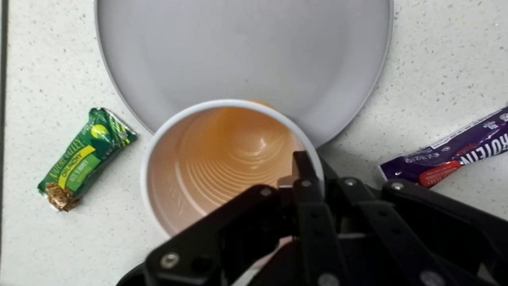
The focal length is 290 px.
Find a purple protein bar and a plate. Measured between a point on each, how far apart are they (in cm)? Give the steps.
Purple protein bar: pixel (478, 142), depth ≈ 26.9 cm
Plate: pixel (290, 54), depth ≈ 27.6 cm
Difference across the image ≈ 19.3 cm
Depth difference = 27.6 - 26.9 = 0.7 cm
Total distance = √(difference across the image² + depth difference²) = √(19.3² + 0.7²) = 19.3 cm
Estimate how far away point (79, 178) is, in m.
0.310
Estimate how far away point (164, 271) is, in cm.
8.0
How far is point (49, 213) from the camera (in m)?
0.359
